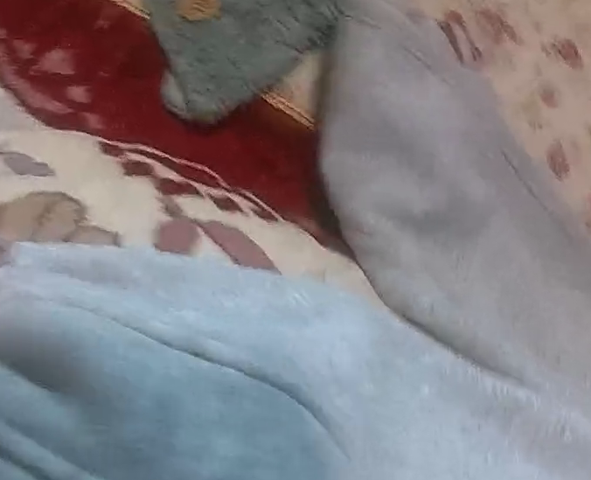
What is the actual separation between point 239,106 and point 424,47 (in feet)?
0.460

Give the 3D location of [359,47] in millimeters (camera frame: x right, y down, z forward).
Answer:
(45, -129, 342)

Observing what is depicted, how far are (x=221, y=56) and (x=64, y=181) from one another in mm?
156

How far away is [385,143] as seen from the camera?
34.2 centimetres

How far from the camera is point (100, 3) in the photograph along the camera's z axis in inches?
14.68

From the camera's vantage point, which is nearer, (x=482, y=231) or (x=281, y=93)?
(x=482, y=231)

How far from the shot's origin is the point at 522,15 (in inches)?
17.12

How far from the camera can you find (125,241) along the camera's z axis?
0.256 m

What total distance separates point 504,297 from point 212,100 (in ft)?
0.790

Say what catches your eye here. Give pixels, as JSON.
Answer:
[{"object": "grey fleece pants", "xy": [523, 447]}]

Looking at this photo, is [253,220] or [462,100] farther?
[462,100]

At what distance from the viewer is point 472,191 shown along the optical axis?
0.344 meters

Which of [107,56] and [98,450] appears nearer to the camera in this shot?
[98,450]

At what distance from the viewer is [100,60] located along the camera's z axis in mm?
368

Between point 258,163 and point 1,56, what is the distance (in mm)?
200

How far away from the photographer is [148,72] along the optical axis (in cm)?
37.8

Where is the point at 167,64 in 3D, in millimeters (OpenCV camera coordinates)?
(-88, -133, 377)

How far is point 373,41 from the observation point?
343 mm
